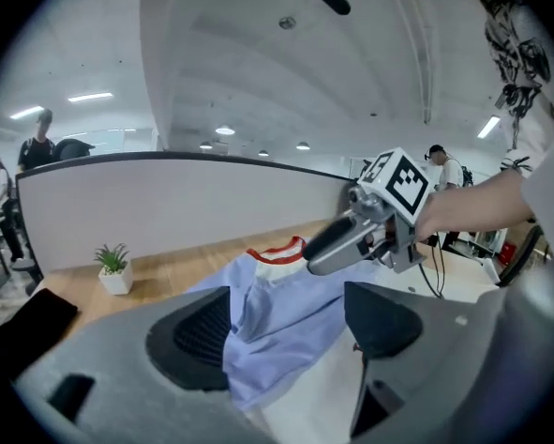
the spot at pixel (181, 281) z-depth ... 0.8 feet
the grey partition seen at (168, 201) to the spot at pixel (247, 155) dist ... 22.7 feet
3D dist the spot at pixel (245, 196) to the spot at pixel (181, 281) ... 0.9 feet
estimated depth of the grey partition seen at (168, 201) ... 1.0 feet
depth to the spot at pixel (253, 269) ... 0.9 feet
